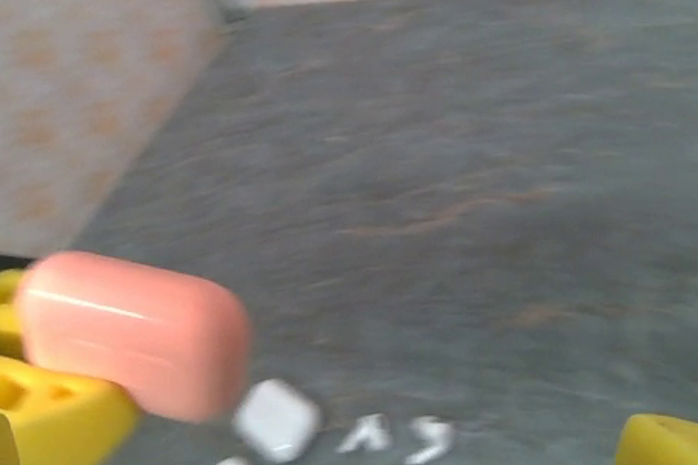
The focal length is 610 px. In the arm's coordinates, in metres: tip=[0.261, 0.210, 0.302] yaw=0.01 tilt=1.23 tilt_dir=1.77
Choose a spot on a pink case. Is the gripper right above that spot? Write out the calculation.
Pink case: at (155, 331)
Spot straight below the gripper: below the image
Error right in the image: about -0.051 m
Error up in the image: about 0.041 m
Image right, in the arm's axes = (cos(yaw), sin(yaw)) = (cos(0.01), sin(0.01)) = (1.000, 0.010)
Image up, in the arm's axes = (-sin(yaw), cos(yaw)) = (-0.010, 1.000)
Move = error right * image right + error up * image up = -0.051 * (1.000, 0.010) + 0.041 * (-0.010, 1.000) = (-0.051, 0.040) m
Target = tip + move = (0.261, 0.210) + (-0.051, 0.040) = (0.210, 0.250) m
Distance to move = sqrt((-0.051)^2 + 0.040^2) = 0.065 m
Lined up (within 0.02 m)? 0.065 >= 0.02, so no
